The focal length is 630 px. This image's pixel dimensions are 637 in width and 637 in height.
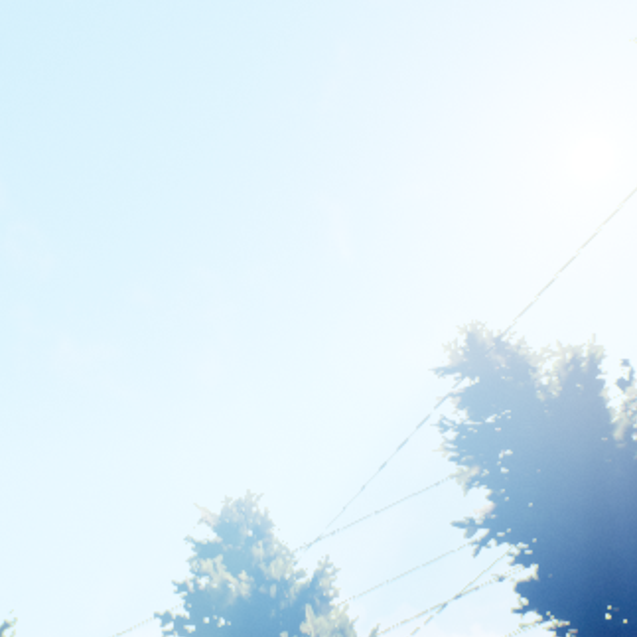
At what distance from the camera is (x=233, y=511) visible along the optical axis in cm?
1092

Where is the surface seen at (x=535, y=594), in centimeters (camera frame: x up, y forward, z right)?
(-393, 845, 305)

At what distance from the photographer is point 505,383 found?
10.2 meters

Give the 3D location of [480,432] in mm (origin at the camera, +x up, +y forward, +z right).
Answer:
(-1938, 10089, 2619)

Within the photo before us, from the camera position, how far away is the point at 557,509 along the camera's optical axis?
28.5ft

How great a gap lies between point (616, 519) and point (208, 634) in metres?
5.93

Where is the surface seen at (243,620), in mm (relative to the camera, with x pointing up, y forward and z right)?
(-4801, 9365, -1178)

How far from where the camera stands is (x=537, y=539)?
347 inches

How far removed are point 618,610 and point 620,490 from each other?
1.65 metres

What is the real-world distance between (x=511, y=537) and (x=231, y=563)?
186 inches

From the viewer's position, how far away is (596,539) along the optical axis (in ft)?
27.8

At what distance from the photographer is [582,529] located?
326 inches

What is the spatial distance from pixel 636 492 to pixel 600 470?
0.50 m

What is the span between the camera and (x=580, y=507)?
8.01m

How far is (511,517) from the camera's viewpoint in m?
9.02

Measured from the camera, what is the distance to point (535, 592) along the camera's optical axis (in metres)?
8.46
